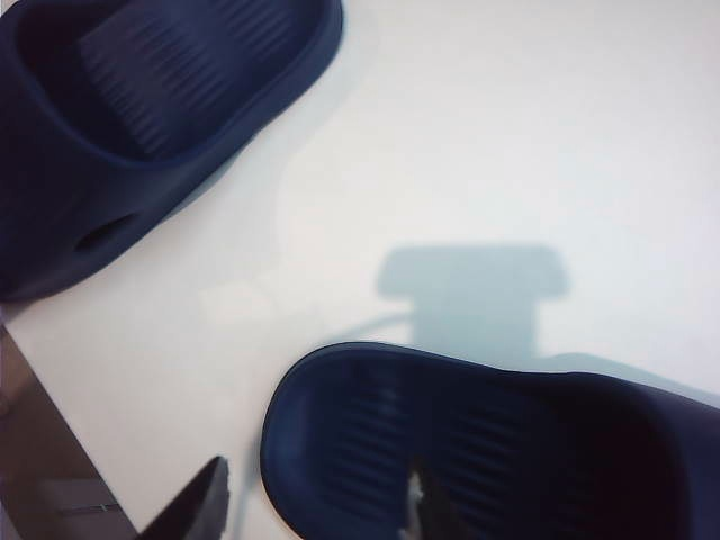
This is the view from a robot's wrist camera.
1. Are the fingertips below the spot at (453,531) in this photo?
No.
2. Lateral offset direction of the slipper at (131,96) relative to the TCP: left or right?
Confirmed: left.
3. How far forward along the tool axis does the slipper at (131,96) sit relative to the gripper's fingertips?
About 20.9 cm.
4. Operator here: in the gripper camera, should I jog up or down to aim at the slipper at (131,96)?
It's up.
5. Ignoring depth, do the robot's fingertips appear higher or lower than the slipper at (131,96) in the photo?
In the photo, the robot's fingertips appear lower than the slipper at (131,96).
